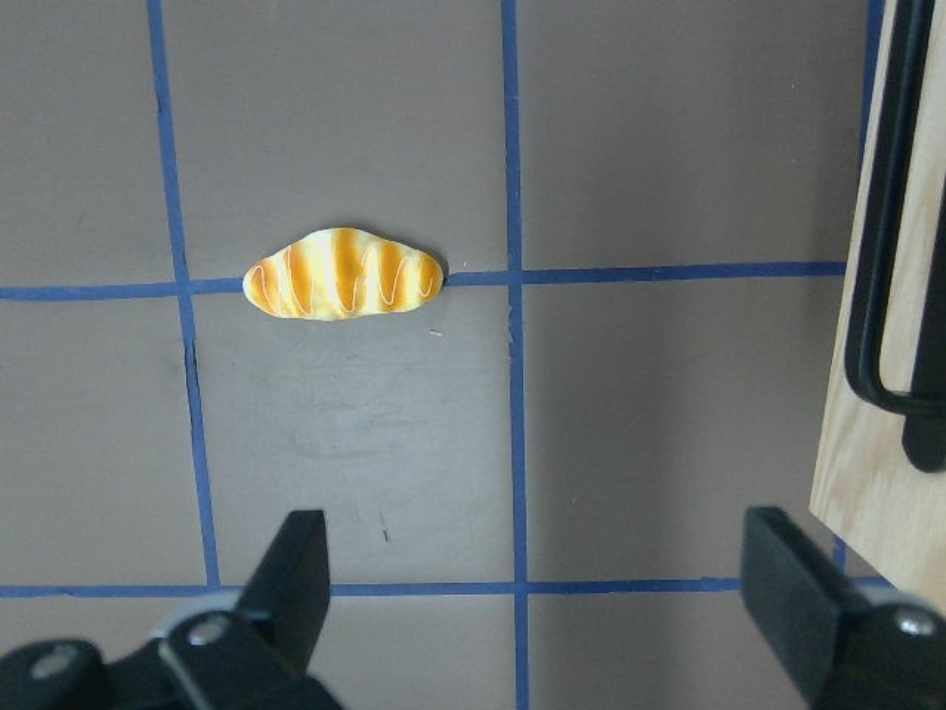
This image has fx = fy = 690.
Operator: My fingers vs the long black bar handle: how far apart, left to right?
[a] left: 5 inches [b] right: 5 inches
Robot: [b] right: 5 inches
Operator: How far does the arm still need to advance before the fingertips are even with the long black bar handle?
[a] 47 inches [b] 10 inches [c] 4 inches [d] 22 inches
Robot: [c] 4 inches
